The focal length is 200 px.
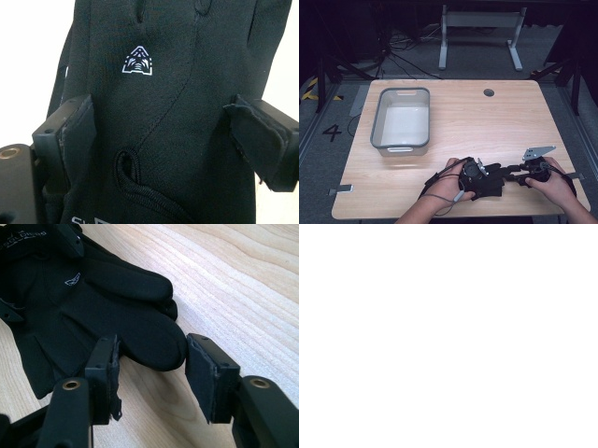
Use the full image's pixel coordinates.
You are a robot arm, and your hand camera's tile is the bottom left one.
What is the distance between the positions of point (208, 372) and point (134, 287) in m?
0.06

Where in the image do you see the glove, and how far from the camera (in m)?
(78, 303), 0.128 m

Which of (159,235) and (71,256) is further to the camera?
(159,235)

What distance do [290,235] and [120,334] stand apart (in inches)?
6.04

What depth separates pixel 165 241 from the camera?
177 millimetres

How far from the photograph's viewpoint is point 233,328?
0.14 m

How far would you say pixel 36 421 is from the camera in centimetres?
6.1

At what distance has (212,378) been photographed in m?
0.07

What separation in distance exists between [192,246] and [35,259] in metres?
0.13

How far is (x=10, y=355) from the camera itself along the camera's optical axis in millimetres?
153

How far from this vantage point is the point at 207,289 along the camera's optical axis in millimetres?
153

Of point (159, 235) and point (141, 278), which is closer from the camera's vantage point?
point (141, 278)

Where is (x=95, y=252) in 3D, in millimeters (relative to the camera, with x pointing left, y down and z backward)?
(42, -65, -154)

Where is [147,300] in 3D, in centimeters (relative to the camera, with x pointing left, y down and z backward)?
(0.1, -2.0, -11.3)

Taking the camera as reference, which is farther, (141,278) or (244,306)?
(244,306)

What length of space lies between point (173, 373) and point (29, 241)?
0.15 meters

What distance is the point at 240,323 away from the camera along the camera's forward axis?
13.9 centimetres

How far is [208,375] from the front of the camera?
0.08 meters
